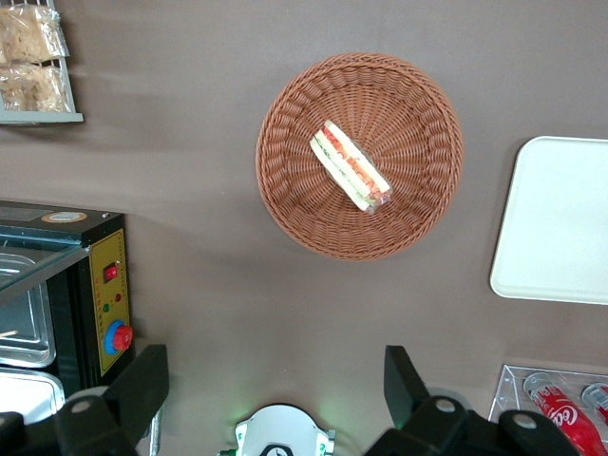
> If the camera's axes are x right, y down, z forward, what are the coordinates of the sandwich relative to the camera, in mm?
[57, -88, 491]
